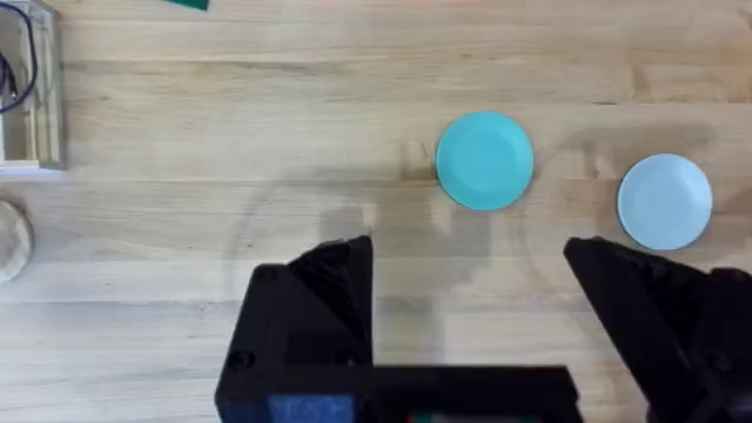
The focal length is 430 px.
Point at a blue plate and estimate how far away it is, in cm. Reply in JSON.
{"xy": [484, 152], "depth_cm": 50.3}
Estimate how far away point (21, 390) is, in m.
0.49
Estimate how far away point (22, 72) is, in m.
0.46
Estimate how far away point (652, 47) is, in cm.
51.4
